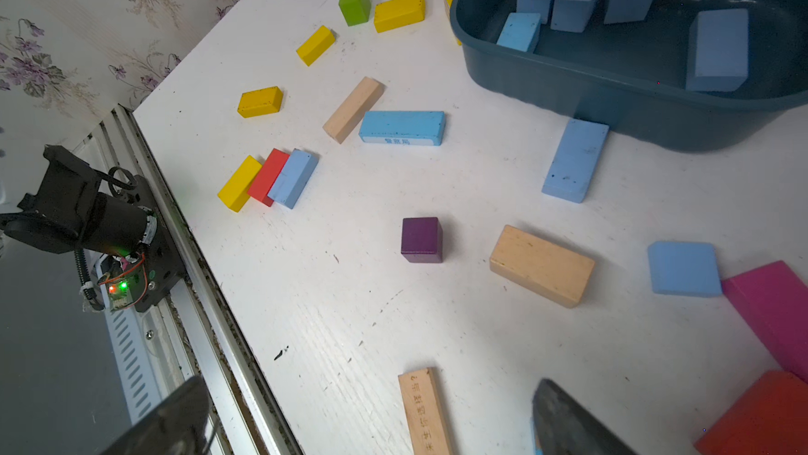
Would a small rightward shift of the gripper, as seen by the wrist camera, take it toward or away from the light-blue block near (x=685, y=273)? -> toward
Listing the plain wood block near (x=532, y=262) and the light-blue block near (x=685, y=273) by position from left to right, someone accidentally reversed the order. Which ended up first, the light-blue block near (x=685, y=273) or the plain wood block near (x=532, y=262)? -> the light-blue block
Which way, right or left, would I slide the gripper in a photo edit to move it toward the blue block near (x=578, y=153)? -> right
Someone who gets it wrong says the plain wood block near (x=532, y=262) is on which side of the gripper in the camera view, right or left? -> left
